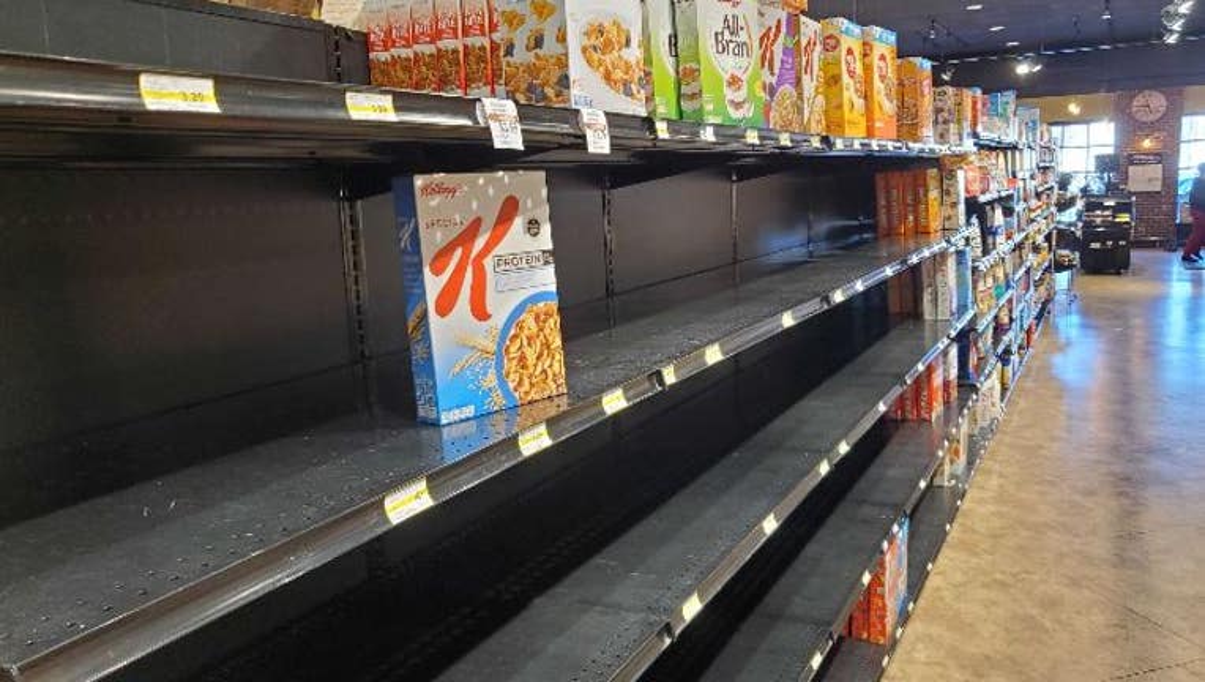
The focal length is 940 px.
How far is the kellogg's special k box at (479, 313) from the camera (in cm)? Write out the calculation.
Edges: (468, 173), (492, 413)
Physical span ≈ 34.9 cm
Apparent span = √((492 − 468)² + (413 − 173)²) = 241 px
Depth = focal length × physical span / apparent span = 940 × 34.9 / 241 = 136.1 cm
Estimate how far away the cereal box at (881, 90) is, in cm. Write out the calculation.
Edges: (878, 26), (882, 140)
Physical span ≈ 37.6 cm
Apparent span = √((882 − 878)² + (140 − 26)²) = 114 px
Depth = focal length × physical span / apparent span = 940 × 37.6 / 114 = 310.0 cm
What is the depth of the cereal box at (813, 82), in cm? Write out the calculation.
Edges: (808, 17), (814, 134)
Physical span ≈ 31.2 cm
Apparent span = √((814 − 808)² + (134 − 17)²) = 117 px
Depth = focal length × physical span / apparent span = 940 × 31.2 / 117 = 250.7 cm
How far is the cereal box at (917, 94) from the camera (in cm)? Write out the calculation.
Edges: (915, 56), (915, 142)
Physical span ≈ 34.2 cm
Apparent span = 142 − 56 = 86 px
Depth = focal length × physical span / apparent span = 940 × 34.2 / 86 = 373.8 cm
